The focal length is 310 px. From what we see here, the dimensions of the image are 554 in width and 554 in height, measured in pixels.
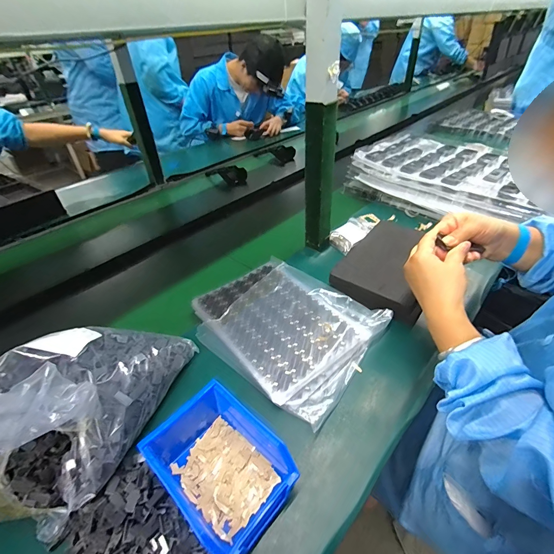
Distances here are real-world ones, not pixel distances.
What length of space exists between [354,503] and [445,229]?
0.40 metres

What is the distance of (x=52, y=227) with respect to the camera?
3.005 feet

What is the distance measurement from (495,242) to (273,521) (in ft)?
1.60

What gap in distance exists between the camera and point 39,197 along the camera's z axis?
2.976 feet

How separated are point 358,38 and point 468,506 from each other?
7.355ft

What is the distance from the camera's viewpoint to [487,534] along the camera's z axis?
0.46 meters

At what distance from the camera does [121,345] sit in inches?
16.37

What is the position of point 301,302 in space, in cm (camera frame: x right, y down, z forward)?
(4.5, 4.6, 56.2)

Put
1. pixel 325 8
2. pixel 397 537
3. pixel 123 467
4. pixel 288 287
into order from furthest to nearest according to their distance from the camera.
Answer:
1. pixel 397 537
2. pixel 288 287
3. pixel 325 8
4. pixel 123 467

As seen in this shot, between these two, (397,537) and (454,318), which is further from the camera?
(397,537)

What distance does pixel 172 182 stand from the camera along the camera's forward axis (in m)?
1.12

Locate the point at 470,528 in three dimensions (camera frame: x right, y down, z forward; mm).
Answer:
(296, 385, 474)

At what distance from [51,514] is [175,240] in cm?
59.6

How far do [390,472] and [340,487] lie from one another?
0.36 m

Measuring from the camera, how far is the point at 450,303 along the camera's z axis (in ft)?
1.31

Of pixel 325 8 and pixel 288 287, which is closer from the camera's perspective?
pixel 325 8

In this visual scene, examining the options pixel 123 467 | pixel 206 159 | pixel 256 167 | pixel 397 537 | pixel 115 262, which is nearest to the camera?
pixel 123 467

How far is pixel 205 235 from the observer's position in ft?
2.69

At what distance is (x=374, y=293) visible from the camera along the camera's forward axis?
540mm

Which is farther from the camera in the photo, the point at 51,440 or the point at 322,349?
the point at 322,349

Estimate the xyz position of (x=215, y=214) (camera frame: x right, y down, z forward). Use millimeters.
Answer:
(-179, -181, 901)

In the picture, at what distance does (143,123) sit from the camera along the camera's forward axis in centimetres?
103.7

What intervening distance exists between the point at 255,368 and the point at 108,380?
0.19 meters
